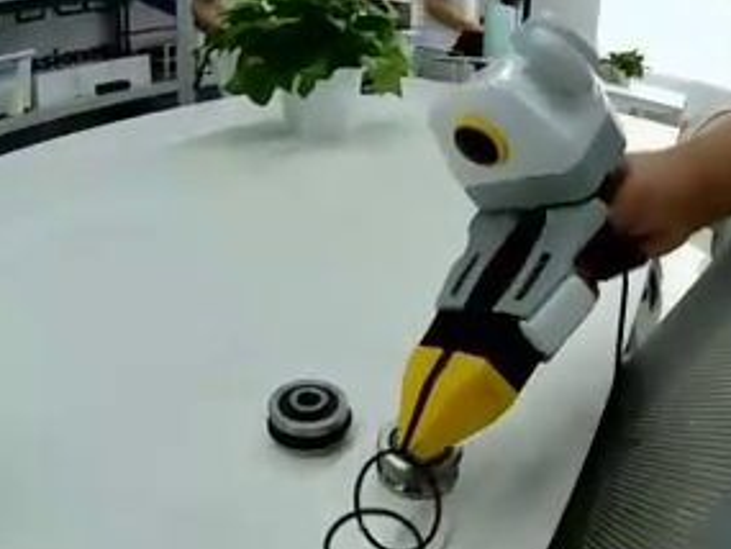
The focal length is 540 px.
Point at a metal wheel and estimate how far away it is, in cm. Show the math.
Pixel: (309, 414)
Opposite edges: (268, 415), (352, 415)
Apparent size = 352 − 268 = 84 px
Physical size ≈ 4.3 cm
Depth = focal length × physical size ÷ apparent size = 540 × 4.3 ÷ 84 = 27.6 cm
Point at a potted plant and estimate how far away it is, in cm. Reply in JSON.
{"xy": [309, 37], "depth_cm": 80.3}
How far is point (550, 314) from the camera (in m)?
0.212
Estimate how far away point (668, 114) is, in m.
3.108
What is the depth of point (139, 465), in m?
0.252
